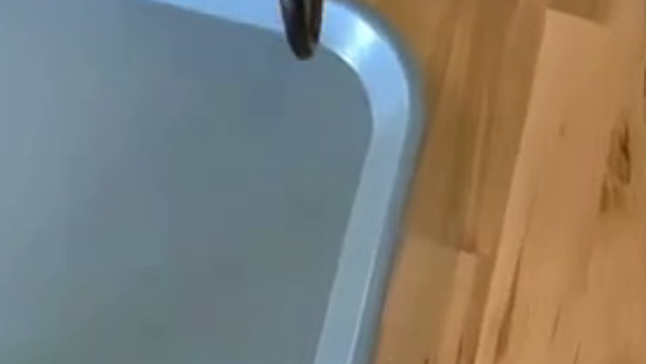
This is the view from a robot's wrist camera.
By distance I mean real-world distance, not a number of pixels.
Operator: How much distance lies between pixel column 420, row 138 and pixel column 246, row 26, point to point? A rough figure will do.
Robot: 11 centimetres.
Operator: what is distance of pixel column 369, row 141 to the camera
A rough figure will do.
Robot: 38 centimetres.
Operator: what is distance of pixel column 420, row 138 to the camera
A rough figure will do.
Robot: 37 centimetres.
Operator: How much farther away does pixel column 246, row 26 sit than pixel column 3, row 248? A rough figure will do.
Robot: 6 centimetres.
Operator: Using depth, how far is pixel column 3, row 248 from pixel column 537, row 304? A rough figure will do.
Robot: 25 centimetres.
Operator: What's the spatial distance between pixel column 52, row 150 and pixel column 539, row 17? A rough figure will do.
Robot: 26 centimetres.
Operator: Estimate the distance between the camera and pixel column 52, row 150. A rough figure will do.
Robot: 36 centimetres.
